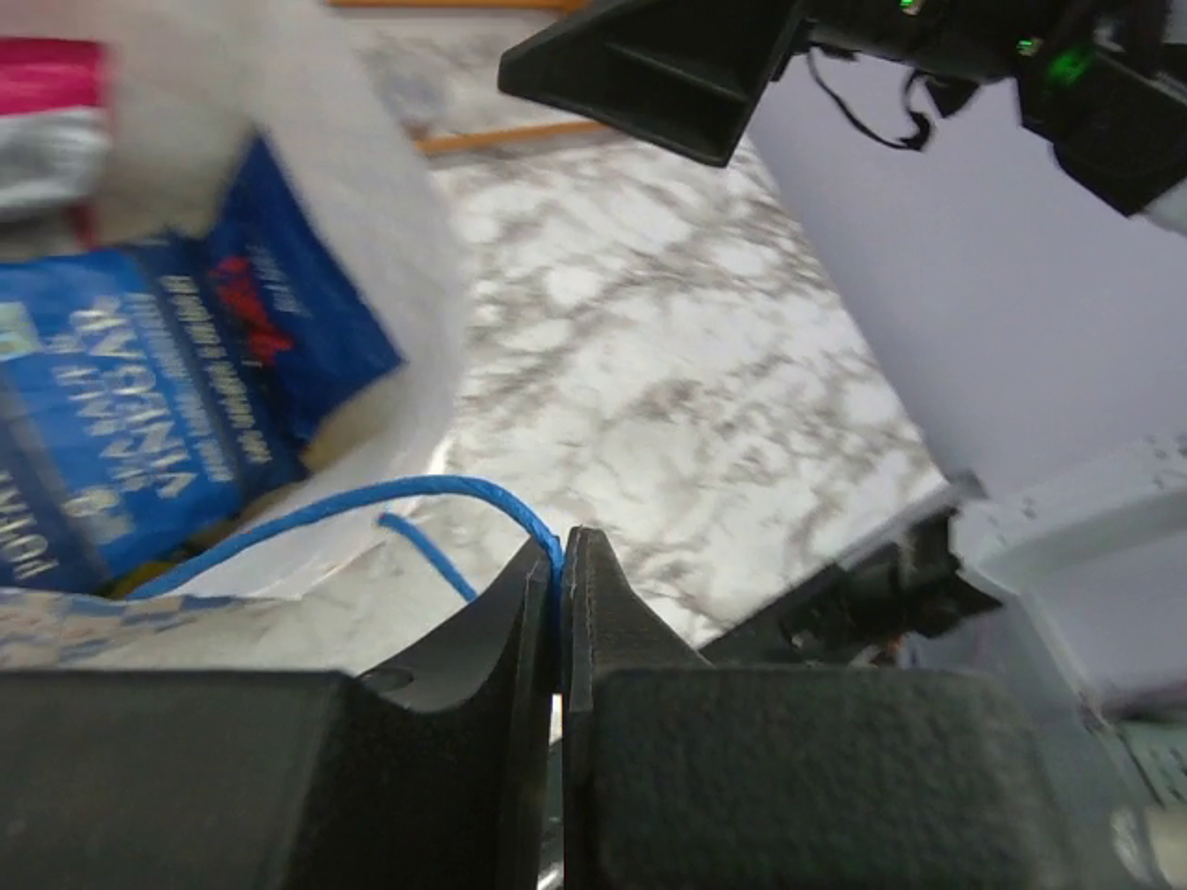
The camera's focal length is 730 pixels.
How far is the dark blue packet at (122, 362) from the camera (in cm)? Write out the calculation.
True size ≈ 14.2 cm
Edges: (102, 251), (157, 556)
Apparent size = √((157 - 102)² + (556 - 251)²) = 310 px
Distance from the camera = focal length · true size / apparent size = 730 · 14.2 / 310 = 33.4 cm
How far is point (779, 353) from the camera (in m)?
0.783
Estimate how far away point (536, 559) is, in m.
0.124
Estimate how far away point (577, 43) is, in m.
0.220
